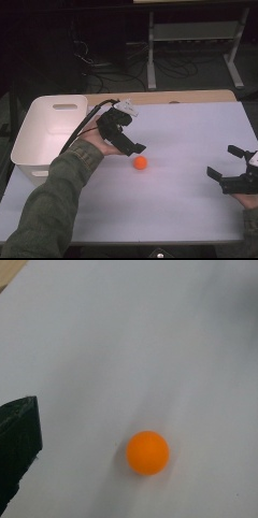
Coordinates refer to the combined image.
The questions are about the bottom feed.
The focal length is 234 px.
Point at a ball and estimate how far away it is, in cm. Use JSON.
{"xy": [147, 452], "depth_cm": 20.7}
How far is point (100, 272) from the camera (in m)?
0.357
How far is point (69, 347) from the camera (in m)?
0.304
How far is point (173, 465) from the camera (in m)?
0.237
